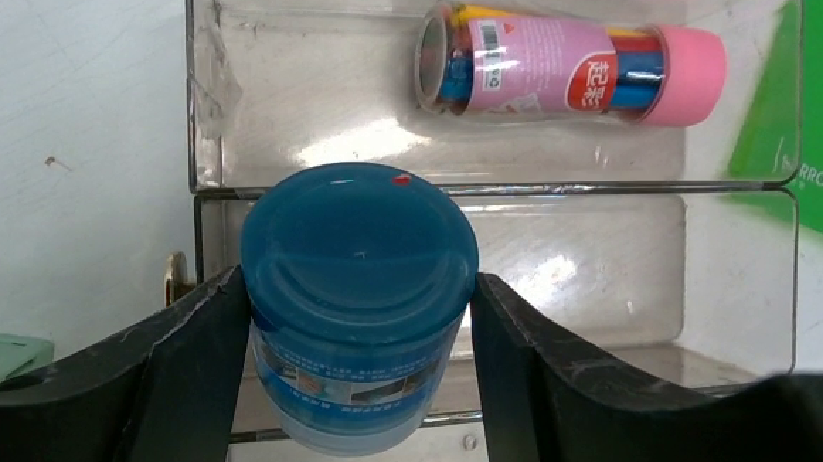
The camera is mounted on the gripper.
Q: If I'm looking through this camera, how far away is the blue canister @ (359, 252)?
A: Close to 13.8 centimeters.
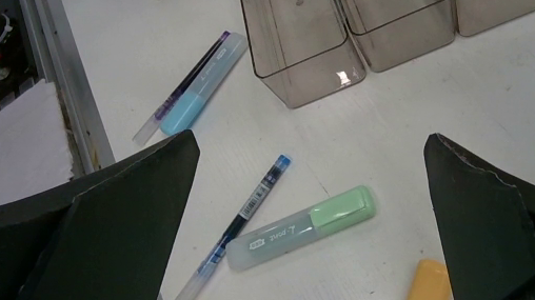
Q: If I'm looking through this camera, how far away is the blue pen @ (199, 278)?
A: Close to 31.9 centimeters.
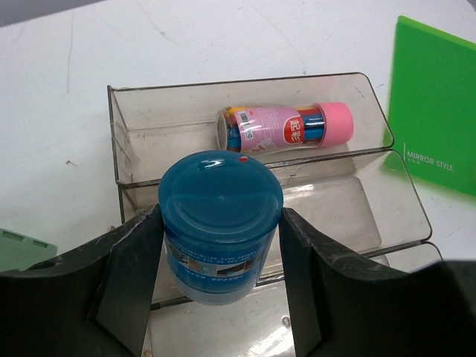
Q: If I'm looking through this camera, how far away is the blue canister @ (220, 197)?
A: Close to 13.8 centimeters.
